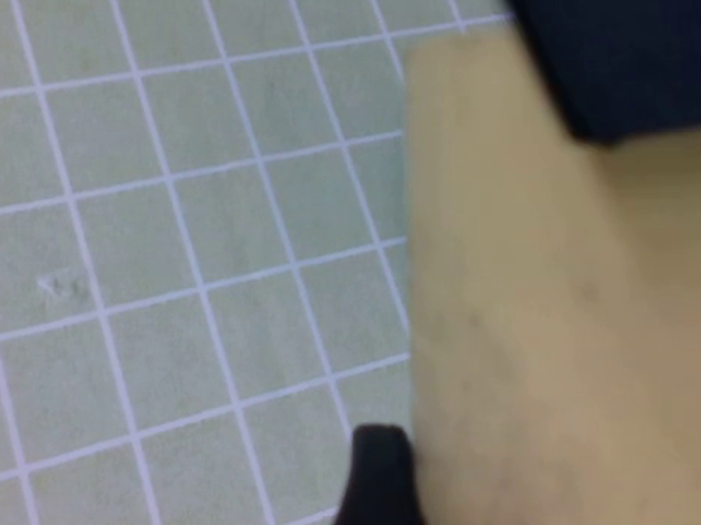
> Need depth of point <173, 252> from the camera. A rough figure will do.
Approximately 36 centimetres.
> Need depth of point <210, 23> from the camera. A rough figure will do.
Approximately 40 centimetres.
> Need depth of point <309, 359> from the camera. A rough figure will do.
Approximately 37 centimetres.
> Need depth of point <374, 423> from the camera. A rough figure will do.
Approximately 37 centimetres.
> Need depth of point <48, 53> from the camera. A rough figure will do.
Approximately 37 centimetres.
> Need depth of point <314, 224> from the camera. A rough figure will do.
Approximately 39 centimetres.
